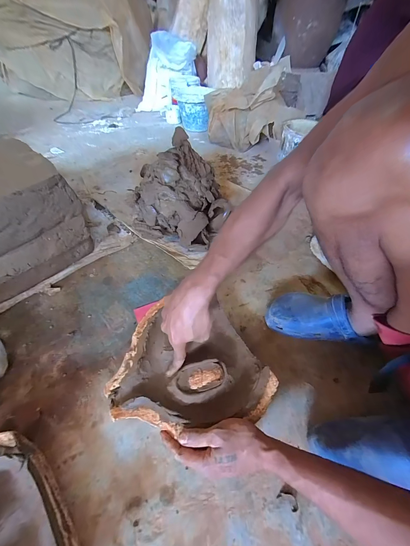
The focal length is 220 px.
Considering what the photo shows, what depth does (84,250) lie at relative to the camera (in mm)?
614

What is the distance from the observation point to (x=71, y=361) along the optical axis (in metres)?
0.453

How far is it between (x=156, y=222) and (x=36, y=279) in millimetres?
349

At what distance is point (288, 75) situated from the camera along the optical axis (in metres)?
1.306

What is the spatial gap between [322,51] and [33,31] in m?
1.765

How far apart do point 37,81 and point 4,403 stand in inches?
83.47

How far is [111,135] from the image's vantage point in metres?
1.193

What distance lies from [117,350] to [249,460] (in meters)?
0.311

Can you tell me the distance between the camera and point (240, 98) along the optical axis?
94.0cm

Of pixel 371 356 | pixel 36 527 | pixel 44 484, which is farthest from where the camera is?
pixel 371 356

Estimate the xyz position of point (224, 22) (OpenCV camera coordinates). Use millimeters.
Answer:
(98, -1290, 1148)

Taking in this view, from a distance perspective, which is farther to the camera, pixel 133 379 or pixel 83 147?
pixel 83 147

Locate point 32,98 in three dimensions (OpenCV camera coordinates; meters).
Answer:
(-1.216, -1.232, 1.571)

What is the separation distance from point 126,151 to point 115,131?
0.285 meters

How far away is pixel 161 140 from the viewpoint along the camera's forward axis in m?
1.138

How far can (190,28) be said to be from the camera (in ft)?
4.845

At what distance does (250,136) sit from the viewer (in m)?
0.953

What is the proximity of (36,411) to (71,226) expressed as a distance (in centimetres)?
38.0

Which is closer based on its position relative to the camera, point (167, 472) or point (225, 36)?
point (167, 472)

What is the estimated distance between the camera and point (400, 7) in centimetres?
82.1

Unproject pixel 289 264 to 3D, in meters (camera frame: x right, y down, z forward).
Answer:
(0.240, -0.024, 0.632)

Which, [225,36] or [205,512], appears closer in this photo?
[205,512]

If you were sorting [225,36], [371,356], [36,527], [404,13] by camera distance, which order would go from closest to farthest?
[36,527], [371,356], [404,13], [225,36]
